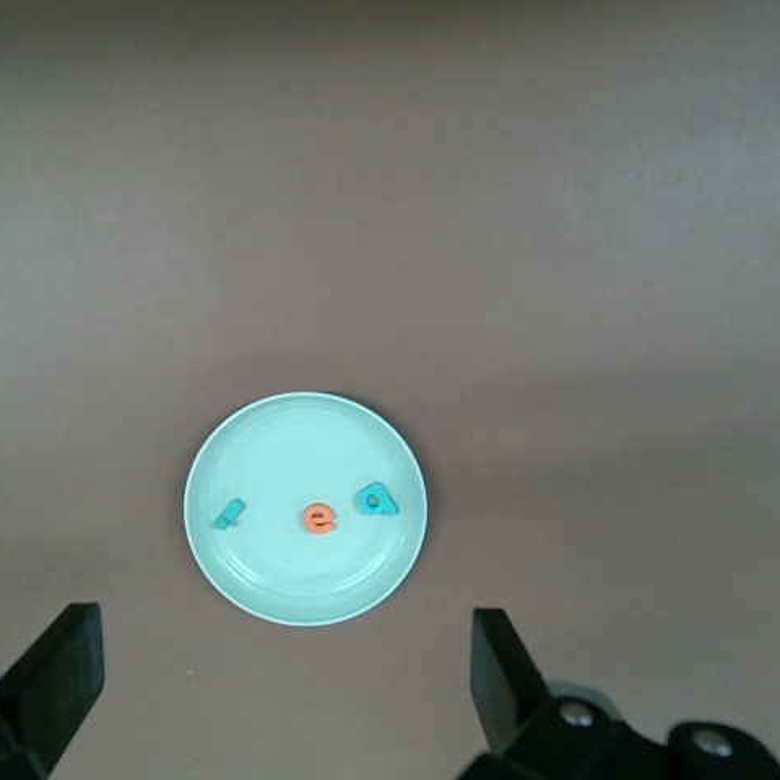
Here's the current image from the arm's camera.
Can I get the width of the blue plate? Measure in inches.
7.8 in

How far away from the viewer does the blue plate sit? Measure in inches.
20.7 in

